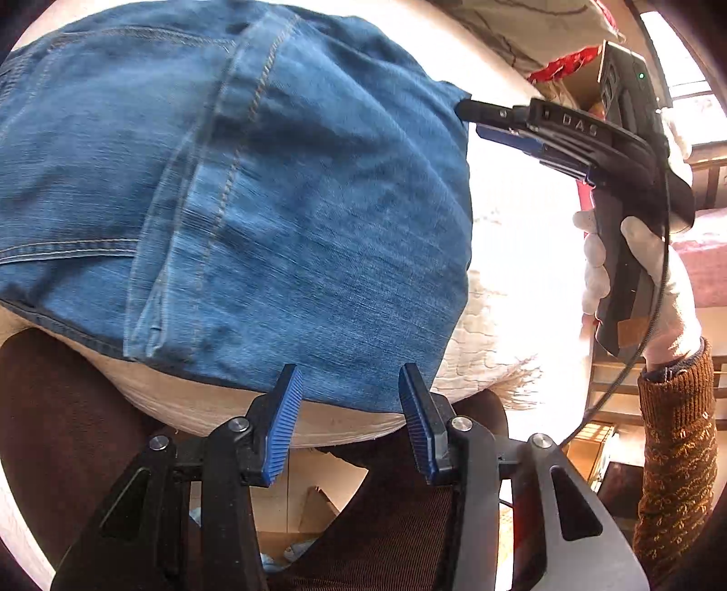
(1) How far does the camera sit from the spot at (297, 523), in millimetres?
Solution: about 520 millimetres
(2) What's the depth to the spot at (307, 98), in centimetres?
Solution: about 8.9 centimetres
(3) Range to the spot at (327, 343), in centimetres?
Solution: about 12.0 centimetres
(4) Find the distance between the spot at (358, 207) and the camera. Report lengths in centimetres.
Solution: about 11.4 centimetres
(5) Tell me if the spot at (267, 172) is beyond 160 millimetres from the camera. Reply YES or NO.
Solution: NO
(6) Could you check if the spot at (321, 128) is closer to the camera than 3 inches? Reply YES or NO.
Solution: NO
